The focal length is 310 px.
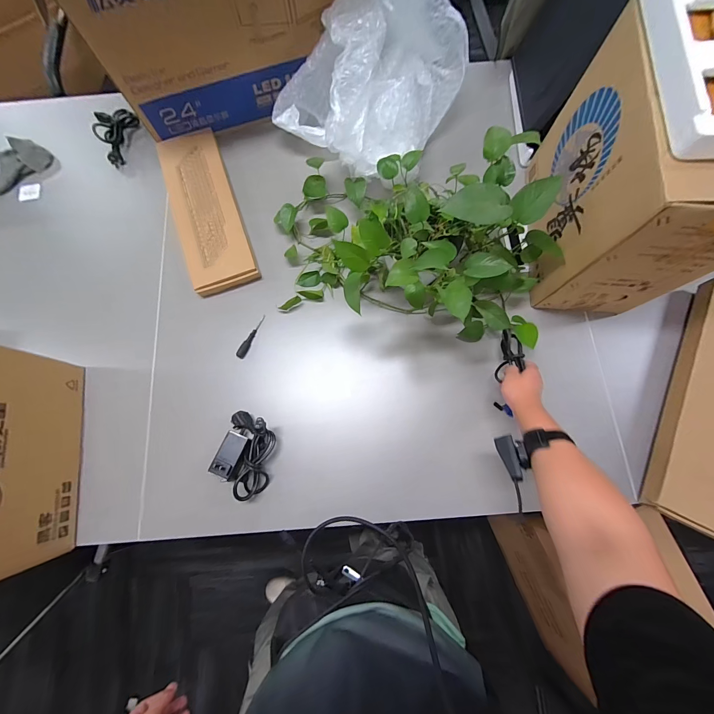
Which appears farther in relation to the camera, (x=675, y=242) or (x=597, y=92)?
(x=597, y=92)

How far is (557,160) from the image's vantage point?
0.665 meters

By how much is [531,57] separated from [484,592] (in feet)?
5.660

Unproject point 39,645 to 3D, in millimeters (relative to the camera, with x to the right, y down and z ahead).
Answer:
(-1349, 1225, 1322)

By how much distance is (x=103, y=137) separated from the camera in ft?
2.639

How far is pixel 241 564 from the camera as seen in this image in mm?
1313

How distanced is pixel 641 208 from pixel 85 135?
4.363ft

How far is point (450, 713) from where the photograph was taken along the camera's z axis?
0.218 meters

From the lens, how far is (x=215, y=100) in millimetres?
793

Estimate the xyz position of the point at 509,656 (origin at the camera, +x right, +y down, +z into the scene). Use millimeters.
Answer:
(543, 1065, 1108)

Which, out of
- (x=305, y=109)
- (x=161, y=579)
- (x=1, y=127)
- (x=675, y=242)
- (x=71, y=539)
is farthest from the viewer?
(x=161, y=579)

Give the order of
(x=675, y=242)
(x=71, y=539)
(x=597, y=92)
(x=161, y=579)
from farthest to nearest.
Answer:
1. (x=161, y=579)
2. (x=71, y=539)
3. (x=597, y=92)
4. (x=675, y=242)

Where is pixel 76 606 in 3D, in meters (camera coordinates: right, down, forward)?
(-1.058, 0.943, 1.175)

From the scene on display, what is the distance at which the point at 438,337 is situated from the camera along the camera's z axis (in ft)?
2.365

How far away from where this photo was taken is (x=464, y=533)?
4.271 ft

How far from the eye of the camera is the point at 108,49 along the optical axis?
64.0cm

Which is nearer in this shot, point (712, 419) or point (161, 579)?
point (712, 419)

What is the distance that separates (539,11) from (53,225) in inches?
52.97

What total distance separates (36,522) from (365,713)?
657 mm

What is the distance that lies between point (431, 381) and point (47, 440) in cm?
79.0

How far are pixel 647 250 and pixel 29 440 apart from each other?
110.4 cm

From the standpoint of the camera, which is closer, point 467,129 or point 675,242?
point 675,242

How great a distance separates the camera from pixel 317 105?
2.510 ft
